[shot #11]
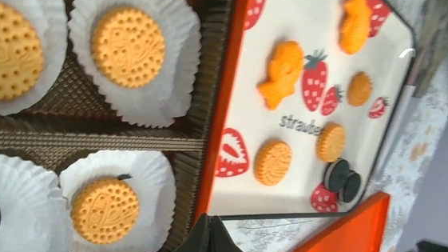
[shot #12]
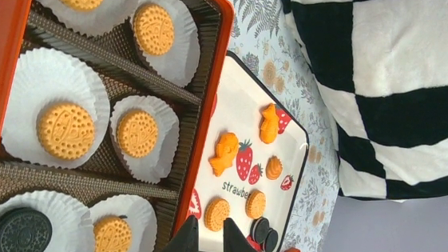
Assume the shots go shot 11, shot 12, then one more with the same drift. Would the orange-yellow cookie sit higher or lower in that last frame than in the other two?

lower

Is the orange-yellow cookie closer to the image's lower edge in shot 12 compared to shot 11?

yes

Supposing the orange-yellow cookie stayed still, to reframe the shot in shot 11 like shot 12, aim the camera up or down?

up

